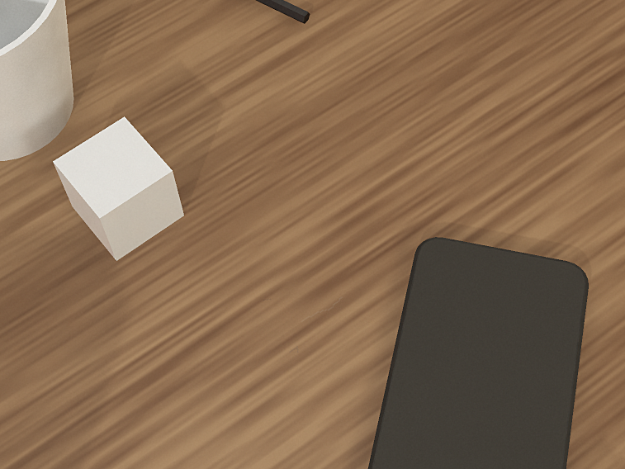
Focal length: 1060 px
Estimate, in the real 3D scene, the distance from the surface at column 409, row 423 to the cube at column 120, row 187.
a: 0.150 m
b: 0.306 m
a
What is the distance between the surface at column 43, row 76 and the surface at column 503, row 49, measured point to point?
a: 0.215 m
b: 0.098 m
a
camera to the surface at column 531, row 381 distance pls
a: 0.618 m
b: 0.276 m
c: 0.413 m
c
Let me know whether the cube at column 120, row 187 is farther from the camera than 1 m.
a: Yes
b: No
b
